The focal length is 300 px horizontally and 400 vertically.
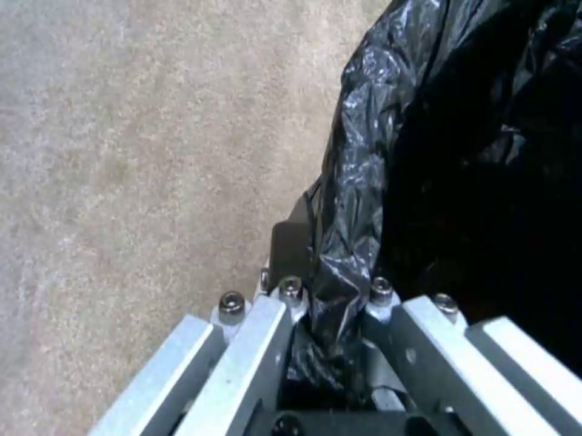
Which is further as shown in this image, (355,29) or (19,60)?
(355,29)

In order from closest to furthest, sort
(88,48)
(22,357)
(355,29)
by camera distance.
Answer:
(22,357) < (88,48) < (355,29)

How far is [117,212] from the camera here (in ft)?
0.955

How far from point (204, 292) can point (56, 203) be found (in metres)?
0.152

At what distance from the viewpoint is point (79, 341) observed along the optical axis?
272 millimetres

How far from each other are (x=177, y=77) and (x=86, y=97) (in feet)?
0.293

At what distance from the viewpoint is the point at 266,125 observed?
13.37 inches

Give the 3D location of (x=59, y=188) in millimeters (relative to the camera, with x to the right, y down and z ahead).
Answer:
(-220, -20, 281)

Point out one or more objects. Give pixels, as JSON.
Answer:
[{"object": "black bag liner", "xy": [363, 181]}]

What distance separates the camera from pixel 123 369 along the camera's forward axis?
27.9 centimetres

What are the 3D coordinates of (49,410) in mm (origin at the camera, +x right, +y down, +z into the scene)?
(-213, 130, 261)

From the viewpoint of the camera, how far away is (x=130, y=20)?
12.37 inches

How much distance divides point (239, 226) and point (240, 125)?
0.280ft

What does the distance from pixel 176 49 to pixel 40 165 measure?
157 millimetres

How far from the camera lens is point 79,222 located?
28.2 centimetres

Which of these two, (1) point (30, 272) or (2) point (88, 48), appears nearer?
(1) point (30, 272)

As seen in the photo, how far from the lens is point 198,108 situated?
0.323 meters

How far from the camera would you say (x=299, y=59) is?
358 mm
